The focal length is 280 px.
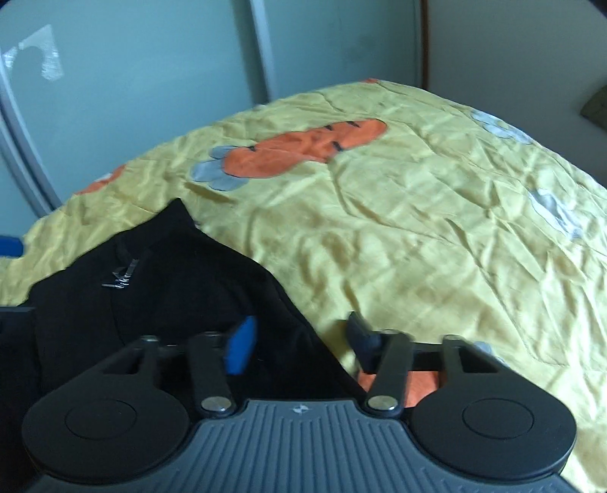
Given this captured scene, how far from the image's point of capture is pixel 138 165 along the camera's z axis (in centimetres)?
31.8

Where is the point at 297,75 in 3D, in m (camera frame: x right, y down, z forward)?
(-0.010, -0.550, 0.747)

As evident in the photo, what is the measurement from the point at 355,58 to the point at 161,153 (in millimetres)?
816

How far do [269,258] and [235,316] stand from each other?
55 millimetres

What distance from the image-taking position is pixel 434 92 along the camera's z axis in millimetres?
1049

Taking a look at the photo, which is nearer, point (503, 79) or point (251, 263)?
point (251, 263)

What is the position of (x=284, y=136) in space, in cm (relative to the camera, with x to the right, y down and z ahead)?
(-1.9, -13.9, 31.3)

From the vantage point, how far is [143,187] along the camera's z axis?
283 mm

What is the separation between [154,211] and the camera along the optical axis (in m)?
0.251

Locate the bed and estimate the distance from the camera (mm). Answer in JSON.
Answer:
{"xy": [436, 228], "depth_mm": 197}

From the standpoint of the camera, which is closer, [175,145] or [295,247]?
[295,247]

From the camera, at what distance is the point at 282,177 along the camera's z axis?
25.2cm

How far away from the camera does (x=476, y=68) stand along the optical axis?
79.6 cm

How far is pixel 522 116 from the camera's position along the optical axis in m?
0.741

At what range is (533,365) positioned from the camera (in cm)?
11.5

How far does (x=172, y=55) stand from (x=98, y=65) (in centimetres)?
20.0

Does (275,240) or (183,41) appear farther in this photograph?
(183,41)

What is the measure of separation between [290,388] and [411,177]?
0.677ft

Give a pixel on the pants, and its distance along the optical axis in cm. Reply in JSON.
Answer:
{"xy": [171, 284], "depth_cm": 17.2}
